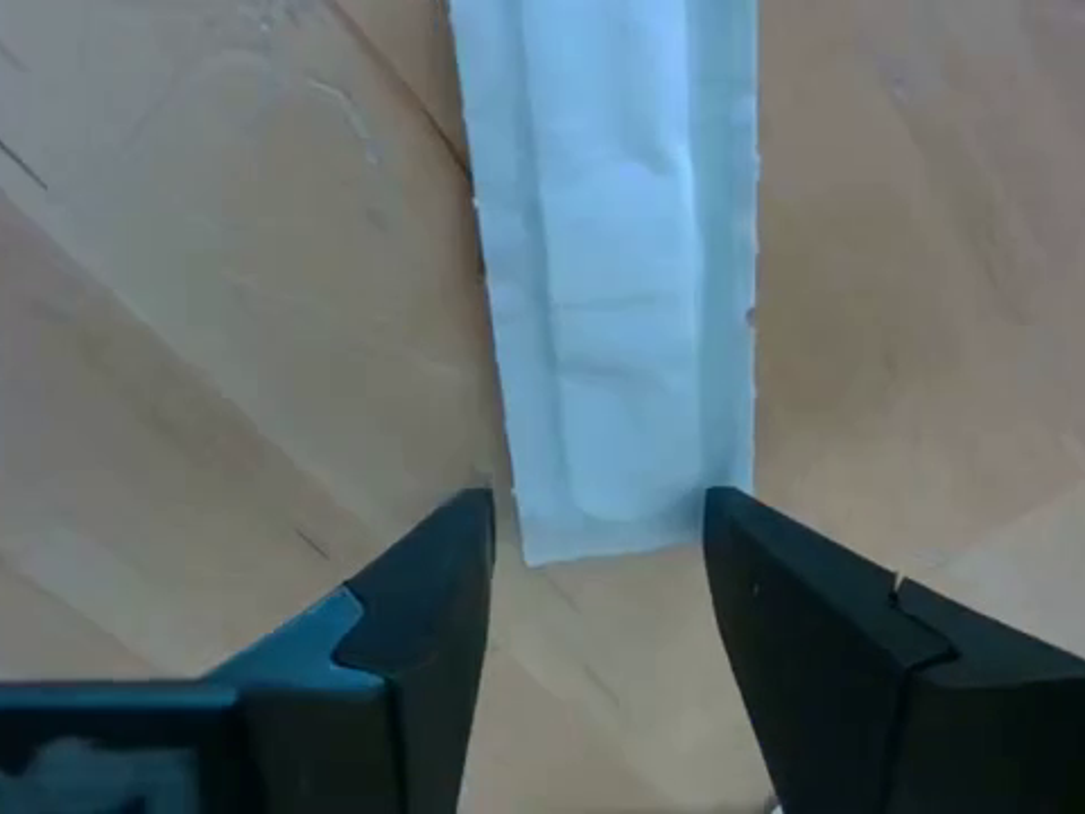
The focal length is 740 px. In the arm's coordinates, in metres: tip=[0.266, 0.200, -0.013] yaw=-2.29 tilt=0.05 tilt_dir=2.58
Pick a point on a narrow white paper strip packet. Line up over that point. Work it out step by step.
Narrow white paper strip packet: pixel (611, 270)
Spot straight below the gripper: (614, 526)
Offset right in the picture ≈ -0.002 m
Offset up in the picture ≈ 0.039 m
Picture right, in the arm's axes = (cos(yaw), sin(yaw)) = (cos(-2.29), sin(-2.29)) = (-0.659, -0.752)
Picture up, in the arm's axes = (-sin(yaw), cos(yaw)) = (0.752, -0.659)
Move = offset right · picture right + offset up · picture up = -0.002 · (-0.659, -0.752) + 0.039 · (0.752, -0.659) = (0.031, -0.024) m
Goal = tip + move = (0.266, 0.200) + (0.031, -0.024) = (0.297, 0.176) m
Length of the move = √(0.031² + (-0.024)²) = 0.039 m
Lined up before the move (within 0.02 m)? 0.039 ≥ 0.02, so no
